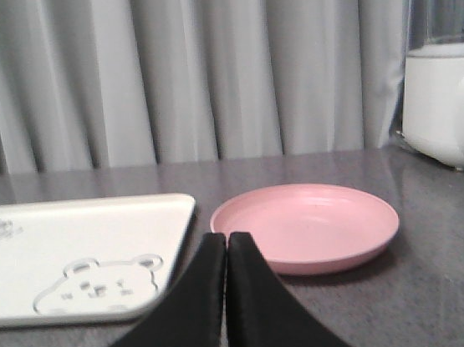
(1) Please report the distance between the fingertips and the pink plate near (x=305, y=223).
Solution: Around 38.0 cm, I'd say.
